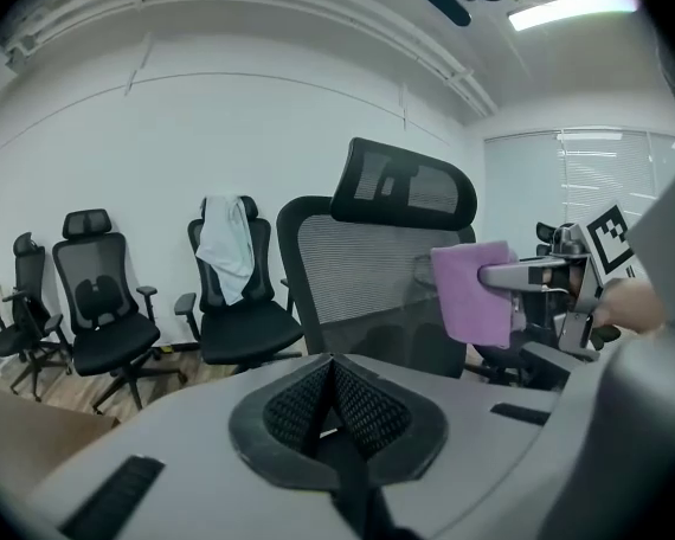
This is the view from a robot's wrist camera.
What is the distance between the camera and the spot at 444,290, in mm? 236
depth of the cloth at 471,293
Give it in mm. 206
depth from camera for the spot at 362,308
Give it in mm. 346
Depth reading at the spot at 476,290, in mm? 202
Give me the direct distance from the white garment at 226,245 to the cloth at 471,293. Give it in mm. 1111
